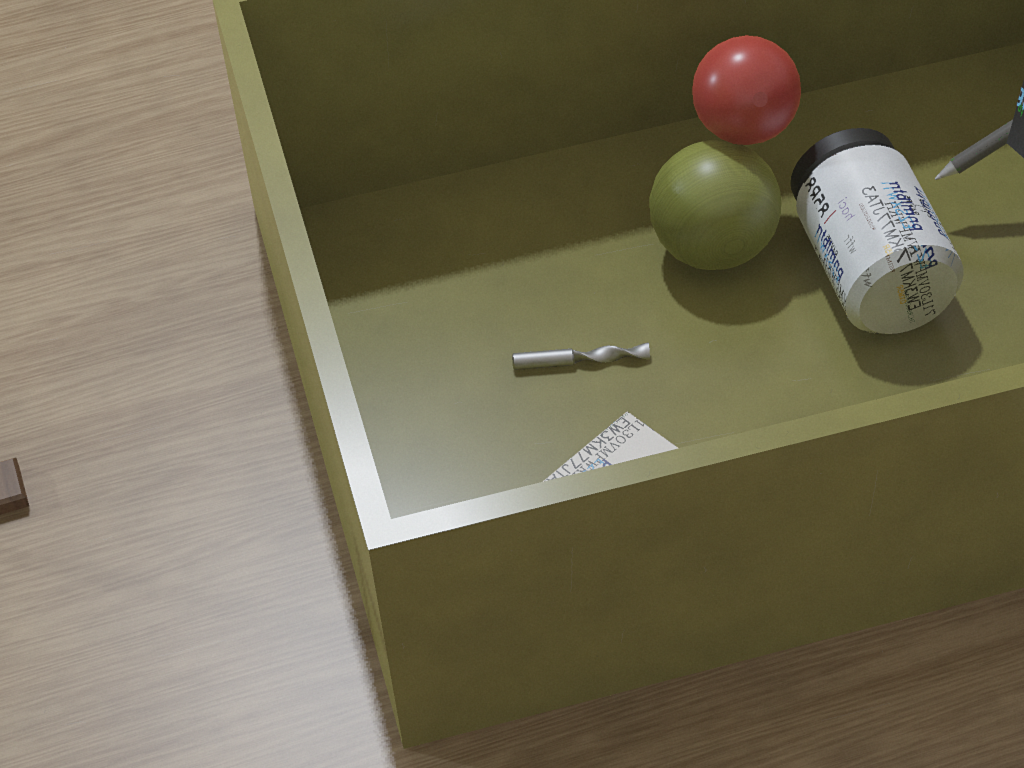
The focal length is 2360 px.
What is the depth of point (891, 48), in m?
1.463
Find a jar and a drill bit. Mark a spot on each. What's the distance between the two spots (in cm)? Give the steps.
Jar: at (875, 232), depth ≈ 129.9 cm
Drill bit: at (575, 356), depth ≈ 133.3 cm
Offset across the image ≈ 17.8 cm
Depth offset = 133.3 − 129.9 = 3.4 cm
Distance = √(offset across the image² + depth offset²) = √(17.8² + 3.4²) = 18.1 cm
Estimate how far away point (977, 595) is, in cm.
122.0
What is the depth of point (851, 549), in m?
1.158
